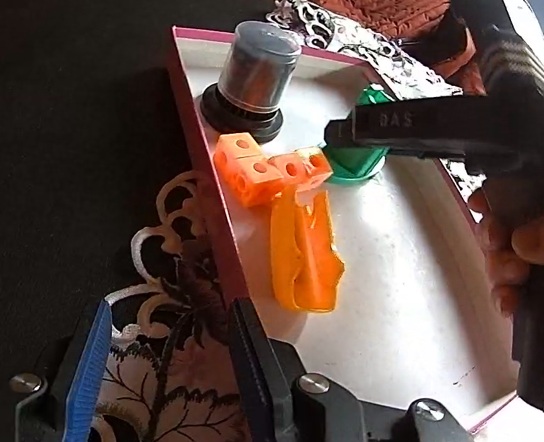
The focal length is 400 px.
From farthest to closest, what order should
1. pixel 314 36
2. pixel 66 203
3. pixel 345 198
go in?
pixel 314 36 > pixel 345 198 > pixel 66 203

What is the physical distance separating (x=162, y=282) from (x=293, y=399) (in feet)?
0.363

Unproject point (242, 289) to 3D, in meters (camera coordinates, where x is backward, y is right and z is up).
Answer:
(-0.159, -0.011, -0.027)

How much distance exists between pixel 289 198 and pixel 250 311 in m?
0.099

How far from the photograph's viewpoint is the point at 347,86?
34.9cm

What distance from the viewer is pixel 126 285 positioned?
169mm

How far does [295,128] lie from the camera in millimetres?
281

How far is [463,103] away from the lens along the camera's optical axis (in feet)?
0.472

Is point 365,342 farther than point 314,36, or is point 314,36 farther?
point 314,36

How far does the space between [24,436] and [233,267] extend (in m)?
0.118

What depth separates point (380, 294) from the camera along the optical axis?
22.4 centimetres

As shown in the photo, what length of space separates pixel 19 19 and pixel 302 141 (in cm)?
25.2

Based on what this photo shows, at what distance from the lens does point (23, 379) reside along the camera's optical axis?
0.068 meters

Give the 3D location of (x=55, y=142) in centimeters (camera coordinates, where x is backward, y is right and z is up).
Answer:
(-19.6, -12.0, 4.4)

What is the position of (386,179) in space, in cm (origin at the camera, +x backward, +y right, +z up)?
(-29.1, 8.7, 3.0)

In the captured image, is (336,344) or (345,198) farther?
(345,198)

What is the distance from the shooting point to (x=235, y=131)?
0.245m

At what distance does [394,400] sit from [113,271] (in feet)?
0.517

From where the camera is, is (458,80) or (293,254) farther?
(458,80)

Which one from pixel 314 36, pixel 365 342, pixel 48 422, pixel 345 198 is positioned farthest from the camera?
pixel 314 36

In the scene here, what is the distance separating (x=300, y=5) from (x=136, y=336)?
376mm

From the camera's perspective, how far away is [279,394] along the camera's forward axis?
0.080 metres

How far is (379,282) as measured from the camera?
229 millimetres
